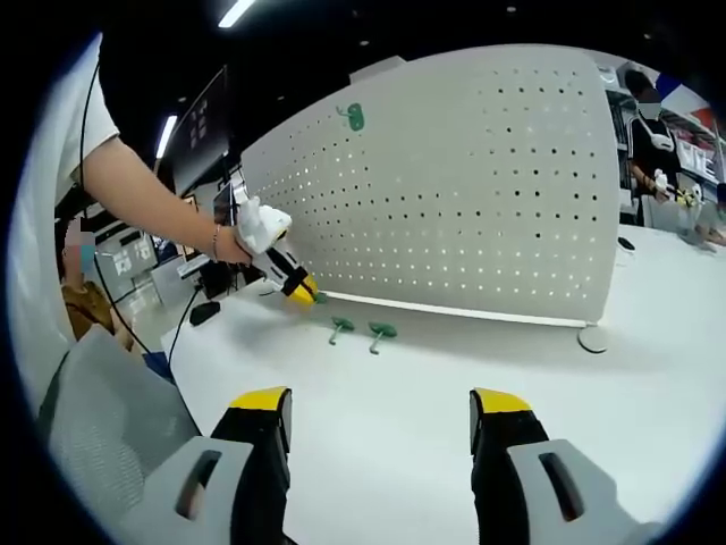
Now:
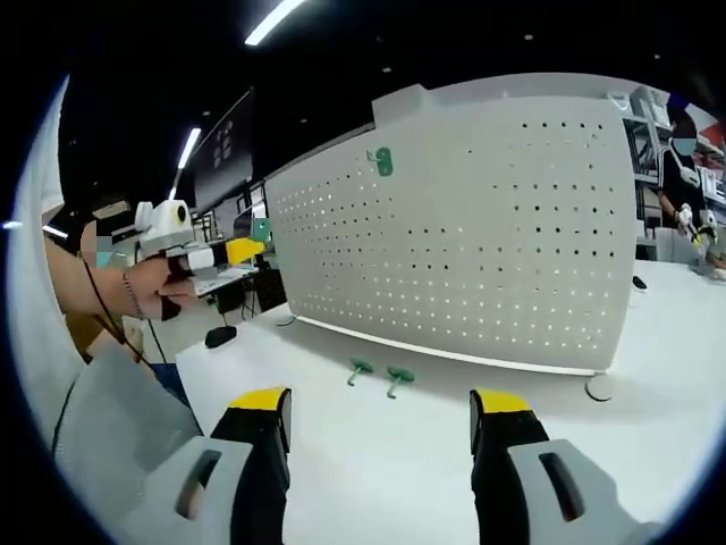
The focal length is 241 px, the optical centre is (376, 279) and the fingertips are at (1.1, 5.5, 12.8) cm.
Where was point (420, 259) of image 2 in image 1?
[396, 210]
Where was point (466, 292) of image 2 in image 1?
[445, 240]
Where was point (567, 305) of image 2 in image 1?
[552, 250]
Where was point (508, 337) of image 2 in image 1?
[492, 286]
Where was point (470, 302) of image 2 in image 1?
[449, 251]
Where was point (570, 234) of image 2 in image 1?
[549, 177]
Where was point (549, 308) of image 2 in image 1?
[533, 253]
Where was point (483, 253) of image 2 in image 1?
[460, 199]
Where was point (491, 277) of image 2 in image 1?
[470, 223]
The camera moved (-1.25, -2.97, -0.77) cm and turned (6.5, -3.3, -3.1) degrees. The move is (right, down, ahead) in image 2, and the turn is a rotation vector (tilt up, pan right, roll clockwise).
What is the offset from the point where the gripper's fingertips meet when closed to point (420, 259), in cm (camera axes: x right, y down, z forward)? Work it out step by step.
Same point in image 1: (396, 210)
Lens distortion: too large to triangulate
Estimated depth: about 34.9 cm
Right of the camera = (x - centre x) * depth / focal length = (420 - 376) * 34.9 / 241 = 6.4 cm
Down from the camera = (y - centre y) * depth / focal length = (259 - 279) * 34.9 / 241 = -2.9 cm
From the fingertips = (right, down, depth) - fingertips = (6.4, -2.9, 34.9) - (1.1, 5.5, 12.8) = (5.3, -8.4, 22.1) cm
Would closing now pinch that exact spot? no
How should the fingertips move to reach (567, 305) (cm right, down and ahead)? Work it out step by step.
Same point in image 1: (552, 250)
Lens distortion: too large to triangulate
Estimated depth: about 23.5 cm
Right of the camera: about 24.5 cm
Down from the camera: about 3.4 cm
From the fingertips = (right, down, depth) - fingertips = (24.5, 3.4, 23.5) - (1.1, 5.5, 12.8) = (23.4, -2.1, 10.7) cm
Would closing now pinch that exact spot? no
